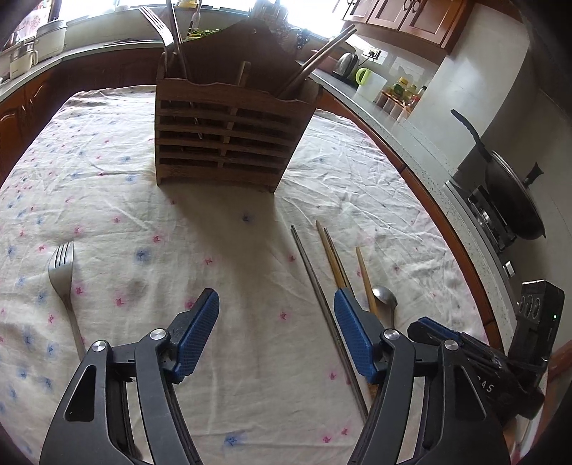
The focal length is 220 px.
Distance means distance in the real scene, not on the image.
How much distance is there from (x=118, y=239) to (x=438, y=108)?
42.09 inches

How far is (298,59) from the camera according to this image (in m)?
1.25

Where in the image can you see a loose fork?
(64, 286)

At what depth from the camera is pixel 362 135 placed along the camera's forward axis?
1.770 feet

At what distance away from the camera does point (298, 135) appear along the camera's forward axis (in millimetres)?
210

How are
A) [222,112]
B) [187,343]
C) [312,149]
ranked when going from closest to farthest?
[187,343]
[222,112]
[312,149]

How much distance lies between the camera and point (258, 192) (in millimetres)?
258

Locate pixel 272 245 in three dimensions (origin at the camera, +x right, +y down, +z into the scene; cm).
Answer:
(-0.2, 1.1, 21.7)

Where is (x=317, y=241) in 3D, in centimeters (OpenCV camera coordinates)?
(4.7, 0.7, 24.3)

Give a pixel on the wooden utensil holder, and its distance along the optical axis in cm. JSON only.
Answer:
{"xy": [228, 142], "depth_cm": 20.0}

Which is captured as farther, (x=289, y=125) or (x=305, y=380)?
(x=289, y=125)

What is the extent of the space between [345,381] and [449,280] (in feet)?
0.95

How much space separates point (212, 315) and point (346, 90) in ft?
3.62

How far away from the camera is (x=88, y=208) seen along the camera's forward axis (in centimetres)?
16.3

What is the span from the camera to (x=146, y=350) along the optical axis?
0.06 metres

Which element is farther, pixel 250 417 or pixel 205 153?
pixel 205 153

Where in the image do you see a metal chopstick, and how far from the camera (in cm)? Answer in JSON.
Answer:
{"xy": [315, 286], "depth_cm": 20.4}

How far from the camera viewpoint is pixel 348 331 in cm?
9.1

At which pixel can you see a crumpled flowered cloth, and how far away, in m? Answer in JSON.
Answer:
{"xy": [118, 171], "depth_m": 0.203}

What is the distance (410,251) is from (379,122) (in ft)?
1.61

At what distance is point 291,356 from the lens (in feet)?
0.51
